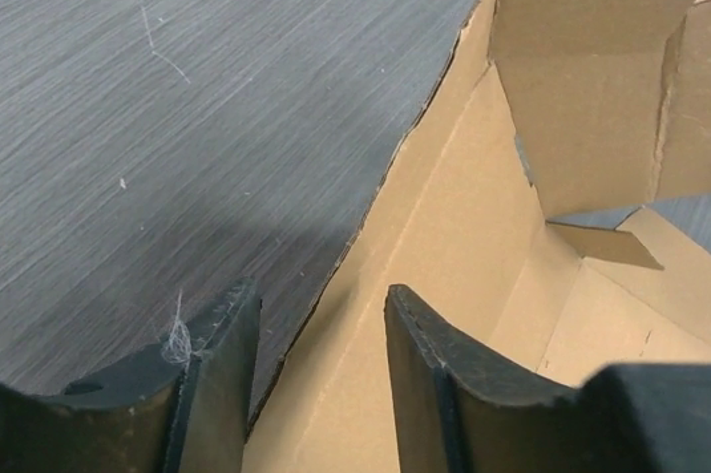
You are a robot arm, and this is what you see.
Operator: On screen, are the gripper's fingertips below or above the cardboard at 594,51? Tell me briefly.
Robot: In the picture, the gripper's fingertips are below the cardboard at 594,51.
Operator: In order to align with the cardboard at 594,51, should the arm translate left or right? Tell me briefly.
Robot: right
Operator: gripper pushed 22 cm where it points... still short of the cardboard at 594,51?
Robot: No.
